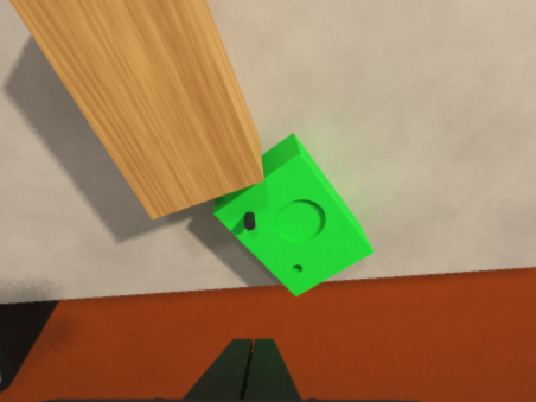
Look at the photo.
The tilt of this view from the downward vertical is 30°.
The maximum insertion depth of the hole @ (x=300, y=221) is 0.3 centimetres.
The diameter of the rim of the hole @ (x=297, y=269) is 0.7 centimetres.
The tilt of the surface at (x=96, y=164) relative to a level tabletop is 0°.
